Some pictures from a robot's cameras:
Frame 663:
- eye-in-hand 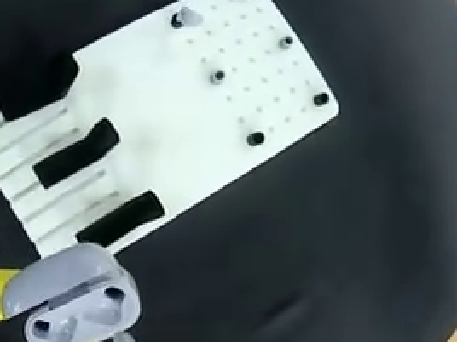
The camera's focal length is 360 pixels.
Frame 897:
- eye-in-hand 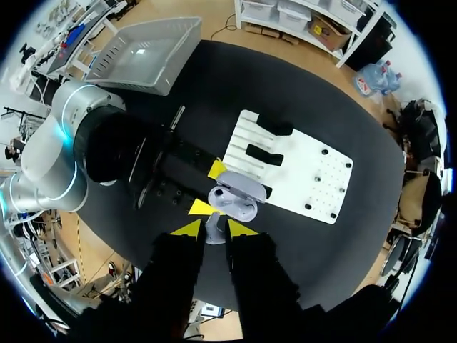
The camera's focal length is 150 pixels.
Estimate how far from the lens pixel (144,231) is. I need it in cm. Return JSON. {"value_cm": 30.9}
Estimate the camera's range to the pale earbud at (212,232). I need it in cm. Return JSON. {"value_cm": 9.8}
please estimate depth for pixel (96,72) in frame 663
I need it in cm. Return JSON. {"value_cm": 27.1}
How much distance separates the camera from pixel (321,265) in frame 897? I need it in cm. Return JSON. {"value_cm": 25.9}
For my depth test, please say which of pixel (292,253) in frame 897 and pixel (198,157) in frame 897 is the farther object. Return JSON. {"value": "pixel (292,253) in frame 897"}
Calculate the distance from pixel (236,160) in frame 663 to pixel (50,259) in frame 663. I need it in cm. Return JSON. {"value_cm": 20.4}
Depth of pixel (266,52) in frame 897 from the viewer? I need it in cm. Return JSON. {"value_cm": 104.6}
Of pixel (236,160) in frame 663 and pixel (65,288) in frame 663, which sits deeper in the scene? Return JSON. {"value": "pixel (236,160) in frame 663"}
